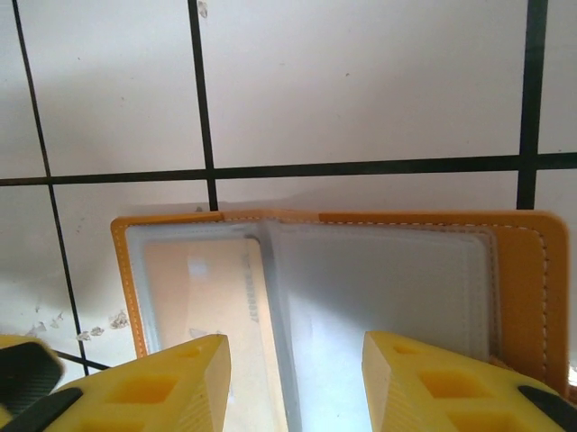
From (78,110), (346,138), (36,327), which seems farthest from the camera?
(36,327)

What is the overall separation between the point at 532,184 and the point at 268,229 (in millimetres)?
74

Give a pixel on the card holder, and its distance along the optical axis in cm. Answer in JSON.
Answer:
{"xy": [523, 270], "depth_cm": 8.7}

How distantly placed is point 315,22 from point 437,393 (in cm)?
10.2

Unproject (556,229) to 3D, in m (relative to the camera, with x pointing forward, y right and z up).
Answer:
(0.083, 0.063, -0.002)

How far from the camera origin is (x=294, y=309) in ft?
0.380

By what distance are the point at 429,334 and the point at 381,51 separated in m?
0.079

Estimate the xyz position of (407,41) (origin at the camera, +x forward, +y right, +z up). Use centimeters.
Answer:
(9.6, 3.2, 4.8)

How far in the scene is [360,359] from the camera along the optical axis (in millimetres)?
108

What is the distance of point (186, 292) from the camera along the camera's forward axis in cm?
13.5

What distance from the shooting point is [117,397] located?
65mm

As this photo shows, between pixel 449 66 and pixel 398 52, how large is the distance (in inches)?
0.55

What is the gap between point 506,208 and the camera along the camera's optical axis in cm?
9.3

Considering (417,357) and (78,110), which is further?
(78,110)

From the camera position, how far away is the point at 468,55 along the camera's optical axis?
0.296 feet

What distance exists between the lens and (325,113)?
109mm

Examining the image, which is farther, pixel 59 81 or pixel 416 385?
pixel 59 81

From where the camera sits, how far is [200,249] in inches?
5.04
